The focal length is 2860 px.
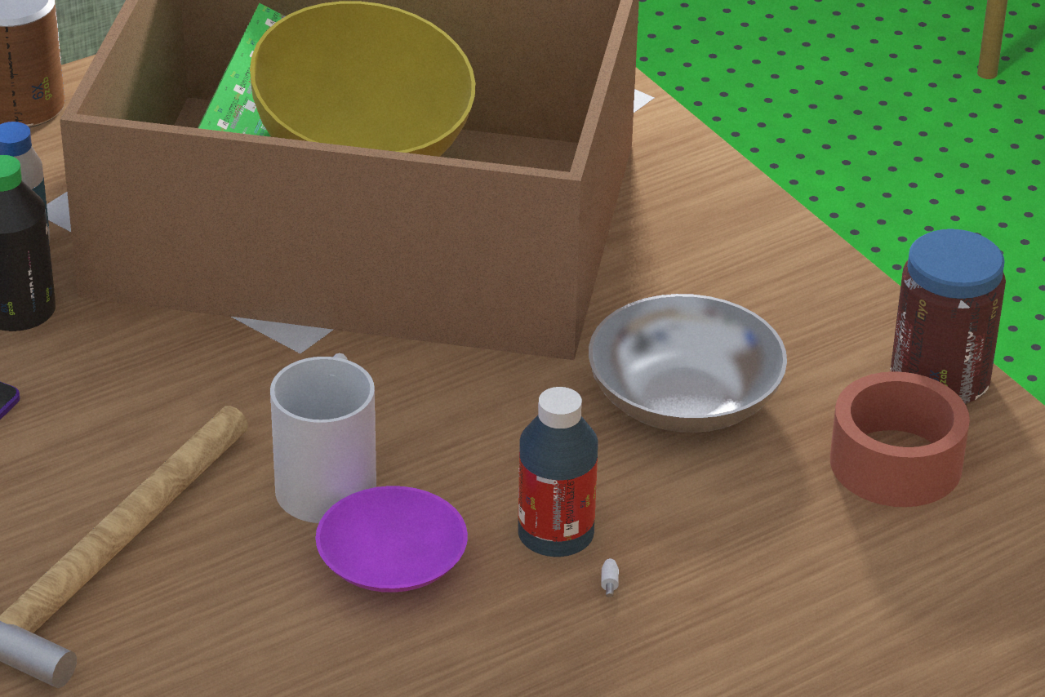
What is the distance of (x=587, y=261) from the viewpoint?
2226 mm

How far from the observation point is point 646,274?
231.0 centimetres

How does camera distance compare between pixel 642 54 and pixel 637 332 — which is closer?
pixel 637 332

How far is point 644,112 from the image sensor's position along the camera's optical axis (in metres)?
2.49

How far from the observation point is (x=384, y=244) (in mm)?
2185

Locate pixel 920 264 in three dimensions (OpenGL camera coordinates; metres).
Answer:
(0.296, 0.062, -2.126)

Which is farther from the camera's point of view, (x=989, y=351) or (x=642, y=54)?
(x=642, y=54)

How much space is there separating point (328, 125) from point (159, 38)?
0.19 m

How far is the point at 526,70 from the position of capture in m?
2.41

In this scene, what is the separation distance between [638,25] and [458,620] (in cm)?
225.5

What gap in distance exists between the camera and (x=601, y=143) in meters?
2.22

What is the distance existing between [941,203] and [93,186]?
183.5cm

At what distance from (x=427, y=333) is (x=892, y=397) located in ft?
1.20

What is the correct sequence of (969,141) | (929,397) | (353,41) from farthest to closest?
1. (969,141)
2. (353,41)
3. (929,397)

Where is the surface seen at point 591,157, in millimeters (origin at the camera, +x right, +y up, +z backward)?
(52, 144, -2166)

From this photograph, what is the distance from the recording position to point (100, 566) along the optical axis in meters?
2.01

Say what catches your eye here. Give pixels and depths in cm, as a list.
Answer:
- bowl (687, 361): 221.6 cm

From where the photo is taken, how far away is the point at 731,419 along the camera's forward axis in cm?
211.6
